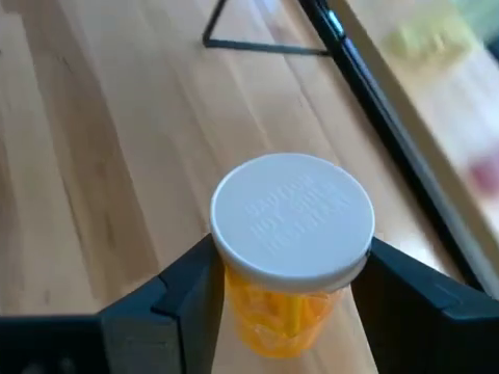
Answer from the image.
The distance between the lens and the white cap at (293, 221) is 86 mm.
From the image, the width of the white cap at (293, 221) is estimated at 42 mm.
